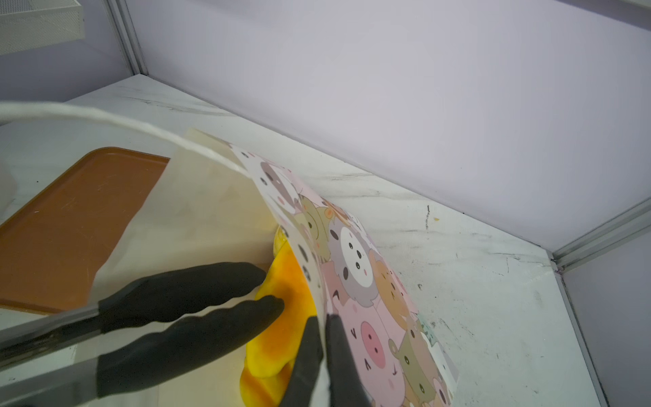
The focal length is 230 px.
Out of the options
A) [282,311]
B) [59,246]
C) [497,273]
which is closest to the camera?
[282,311]

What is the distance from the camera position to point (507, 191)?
49.2cm

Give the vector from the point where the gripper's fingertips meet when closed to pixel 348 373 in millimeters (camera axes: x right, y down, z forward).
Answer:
(9, -3, -29)

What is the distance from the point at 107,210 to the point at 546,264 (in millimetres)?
834

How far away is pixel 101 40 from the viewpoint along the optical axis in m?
0.56

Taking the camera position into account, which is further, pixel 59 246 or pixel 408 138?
pixel 408 138

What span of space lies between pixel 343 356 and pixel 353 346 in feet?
0.15

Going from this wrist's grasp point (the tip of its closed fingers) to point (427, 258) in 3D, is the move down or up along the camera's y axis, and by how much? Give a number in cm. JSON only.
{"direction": "down", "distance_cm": 6.1}

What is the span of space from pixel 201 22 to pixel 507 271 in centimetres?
82.2

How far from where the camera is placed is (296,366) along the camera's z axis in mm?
68

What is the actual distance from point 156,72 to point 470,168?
857 mm

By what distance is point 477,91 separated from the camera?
0.40 metres

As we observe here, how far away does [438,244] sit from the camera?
0.46 m

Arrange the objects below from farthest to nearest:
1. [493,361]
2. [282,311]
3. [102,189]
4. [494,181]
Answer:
[494,181] → [102,189] → [493,361] → [282,311]

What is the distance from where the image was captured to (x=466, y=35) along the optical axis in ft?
1.19

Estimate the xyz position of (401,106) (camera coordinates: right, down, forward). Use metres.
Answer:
(0.164, -0.171, 0.465)

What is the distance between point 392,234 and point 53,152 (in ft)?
2.12

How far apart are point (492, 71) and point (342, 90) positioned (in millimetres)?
266

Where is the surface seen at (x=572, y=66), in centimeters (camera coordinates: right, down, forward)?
(37.8, -18.2, 34.1)

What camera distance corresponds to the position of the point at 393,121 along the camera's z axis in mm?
489

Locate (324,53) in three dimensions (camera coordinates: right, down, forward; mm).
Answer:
(7, -268, 458)

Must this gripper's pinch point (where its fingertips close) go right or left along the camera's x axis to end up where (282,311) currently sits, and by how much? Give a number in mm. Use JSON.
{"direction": "left", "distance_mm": 26}

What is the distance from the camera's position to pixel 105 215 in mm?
354

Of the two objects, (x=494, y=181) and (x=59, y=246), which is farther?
(x=494, y=181)

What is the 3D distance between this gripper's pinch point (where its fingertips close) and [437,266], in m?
0.41

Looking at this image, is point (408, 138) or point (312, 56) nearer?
point (312, 56)

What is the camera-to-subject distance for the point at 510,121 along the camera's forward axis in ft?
1.35
